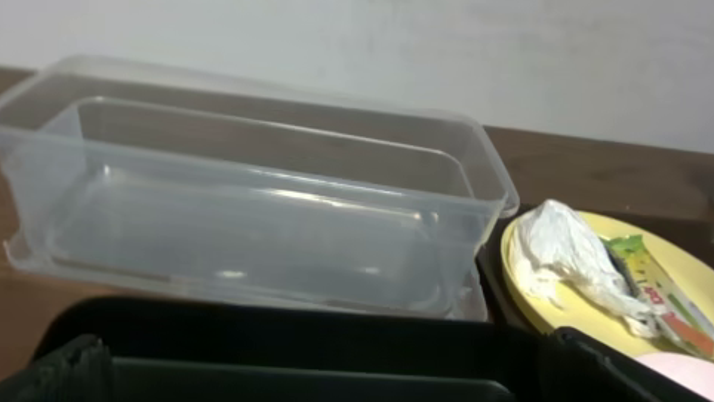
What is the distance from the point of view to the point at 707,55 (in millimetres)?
612

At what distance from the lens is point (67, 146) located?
0.823 ft

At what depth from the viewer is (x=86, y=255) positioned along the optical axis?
31.1cm

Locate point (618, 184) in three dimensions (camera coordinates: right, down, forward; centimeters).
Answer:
(29.4, -1.9, 56.3)

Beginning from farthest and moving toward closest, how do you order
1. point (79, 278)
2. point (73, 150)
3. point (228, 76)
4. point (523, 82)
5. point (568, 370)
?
1. point (523, 82)
2. point (228, 76)
3. point (79, 278)
4. point (73, 150)
5. point (568, 370)

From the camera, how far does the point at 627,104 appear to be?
0.64 metres

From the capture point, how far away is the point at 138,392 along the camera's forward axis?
0.25 m

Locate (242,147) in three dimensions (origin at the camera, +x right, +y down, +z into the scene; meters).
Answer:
(-0.095, -0.044, 0.391)

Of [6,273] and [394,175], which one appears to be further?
[394,175]

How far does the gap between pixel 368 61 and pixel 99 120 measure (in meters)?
0.32

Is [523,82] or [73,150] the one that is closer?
[73,150]

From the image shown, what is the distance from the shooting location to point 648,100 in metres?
0.64

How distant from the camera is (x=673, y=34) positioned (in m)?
0.59

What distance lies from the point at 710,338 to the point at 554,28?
0.37m

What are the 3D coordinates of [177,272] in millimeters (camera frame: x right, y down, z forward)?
(-121, 48, 316)

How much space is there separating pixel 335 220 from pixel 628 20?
0.49 metres

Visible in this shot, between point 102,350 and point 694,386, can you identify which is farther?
point 694,386

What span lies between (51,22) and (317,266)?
45.5 cm

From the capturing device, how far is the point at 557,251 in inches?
14.66

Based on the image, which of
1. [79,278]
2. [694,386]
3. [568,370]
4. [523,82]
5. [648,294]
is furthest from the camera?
[523,82]

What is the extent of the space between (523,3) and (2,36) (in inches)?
23.88

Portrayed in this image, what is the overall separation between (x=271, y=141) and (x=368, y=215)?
143 mm

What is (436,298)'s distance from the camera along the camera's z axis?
33.8 cm
